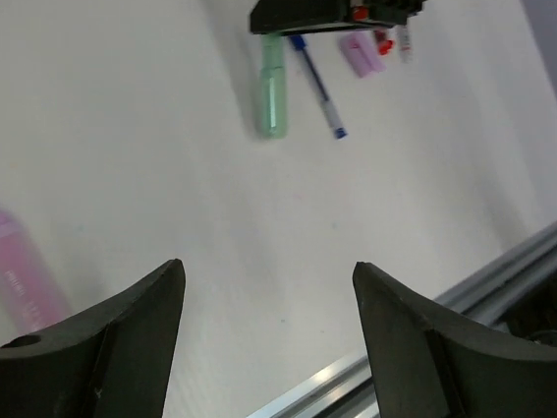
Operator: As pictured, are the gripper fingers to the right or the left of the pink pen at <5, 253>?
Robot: right
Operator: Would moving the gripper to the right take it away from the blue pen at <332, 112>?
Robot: no
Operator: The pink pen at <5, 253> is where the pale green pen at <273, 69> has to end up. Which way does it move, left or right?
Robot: left
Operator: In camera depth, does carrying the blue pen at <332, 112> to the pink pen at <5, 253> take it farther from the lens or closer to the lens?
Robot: closer
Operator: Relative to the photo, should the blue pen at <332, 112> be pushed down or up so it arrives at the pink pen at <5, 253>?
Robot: down
